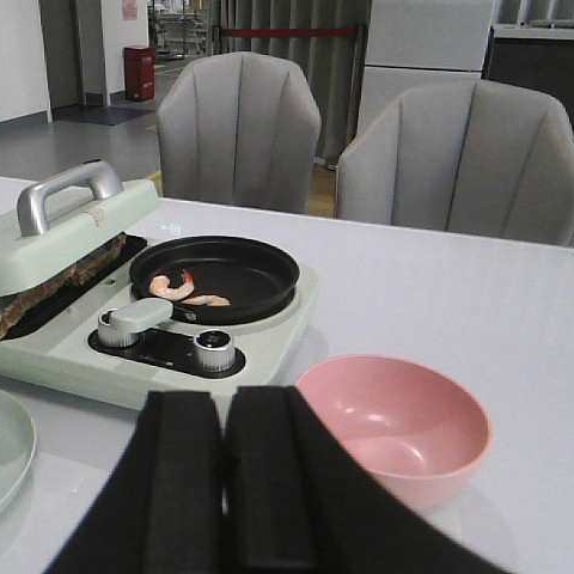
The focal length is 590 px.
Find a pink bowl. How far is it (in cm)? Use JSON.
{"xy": [410, 425], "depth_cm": 43.5}
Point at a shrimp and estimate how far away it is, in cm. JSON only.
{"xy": [160, 284], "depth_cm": 56.4}
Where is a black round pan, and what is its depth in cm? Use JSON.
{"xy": [249, 272], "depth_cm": 61.1}
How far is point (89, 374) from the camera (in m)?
0.453
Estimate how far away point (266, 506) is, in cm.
8.1
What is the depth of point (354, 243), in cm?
83.1
